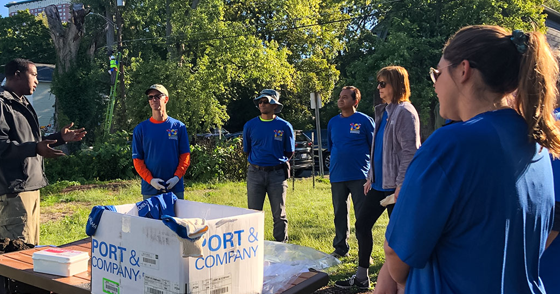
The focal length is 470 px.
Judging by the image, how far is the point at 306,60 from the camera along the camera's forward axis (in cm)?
2473

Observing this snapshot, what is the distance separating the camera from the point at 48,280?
2.49 meters

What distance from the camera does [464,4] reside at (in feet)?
77.0

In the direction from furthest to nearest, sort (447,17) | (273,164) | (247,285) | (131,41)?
(131,41), (447,17), (273,164), (247,285)

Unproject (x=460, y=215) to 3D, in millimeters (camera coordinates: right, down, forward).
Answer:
(484, 183, 1274)

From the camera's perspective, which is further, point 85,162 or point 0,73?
point 0,73

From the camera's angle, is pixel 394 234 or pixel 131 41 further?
pixel 131 41

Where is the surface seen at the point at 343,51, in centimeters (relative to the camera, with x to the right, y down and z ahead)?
(411, -626, 3103)

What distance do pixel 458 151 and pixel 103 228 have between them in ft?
5.27

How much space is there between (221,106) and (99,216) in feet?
56.4

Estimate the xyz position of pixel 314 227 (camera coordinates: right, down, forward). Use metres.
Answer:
(0.53, 1.25, 7.29)

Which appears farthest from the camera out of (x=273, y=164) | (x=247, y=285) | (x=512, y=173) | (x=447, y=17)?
(x=447, y=17)

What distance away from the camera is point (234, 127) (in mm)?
31754

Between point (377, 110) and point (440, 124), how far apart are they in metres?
1.47

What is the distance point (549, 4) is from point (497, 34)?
158ft

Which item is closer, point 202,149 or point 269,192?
point 269,192

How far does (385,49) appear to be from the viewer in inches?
898

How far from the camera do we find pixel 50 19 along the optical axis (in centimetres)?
1987

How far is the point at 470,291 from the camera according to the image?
4.26 ft

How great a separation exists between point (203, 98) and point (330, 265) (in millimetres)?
13574

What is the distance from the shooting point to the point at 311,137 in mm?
19884

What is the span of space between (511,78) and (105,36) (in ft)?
122

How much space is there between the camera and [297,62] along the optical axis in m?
25.0
